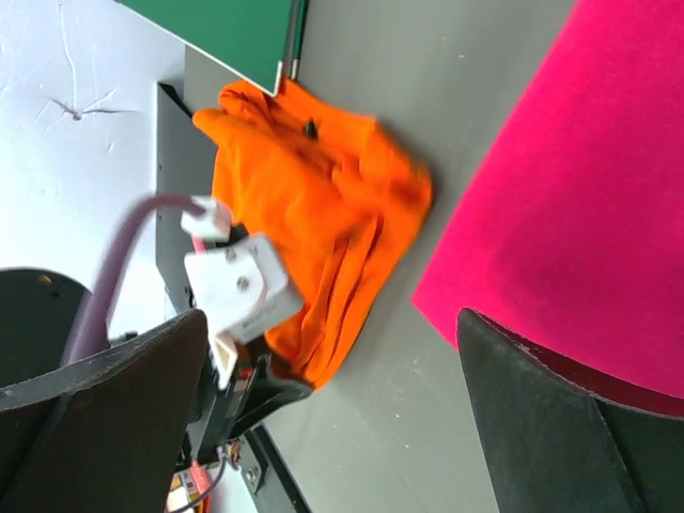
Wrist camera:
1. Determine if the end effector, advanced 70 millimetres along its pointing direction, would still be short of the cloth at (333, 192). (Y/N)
Y
